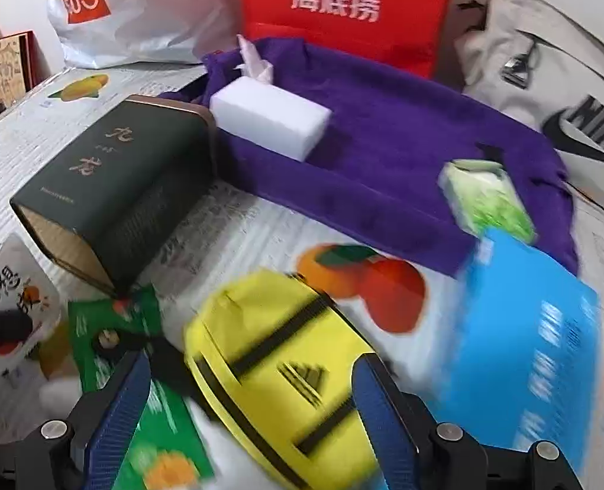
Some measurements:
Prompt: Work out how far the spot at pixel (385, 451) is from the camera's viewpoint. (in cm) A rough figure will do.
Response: The camera is 8 centimetres from the spot at pixel (385, 451).

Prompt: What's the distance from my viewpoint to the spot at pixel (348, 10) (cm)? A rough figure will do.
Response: That's 33 centimetres.

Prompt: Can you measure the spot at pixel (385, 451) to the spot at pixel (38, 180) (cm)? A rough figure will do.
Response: 22 centimetres

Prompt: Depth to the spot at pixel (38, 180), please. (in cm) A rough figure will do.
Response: Roughly 17 centimetres from the viewpoint.

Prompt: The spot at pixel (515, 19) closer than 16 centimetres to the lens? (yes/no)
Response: No

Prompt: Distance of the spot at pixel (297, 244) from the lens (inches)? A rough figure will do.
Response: Depth: 9 inches.

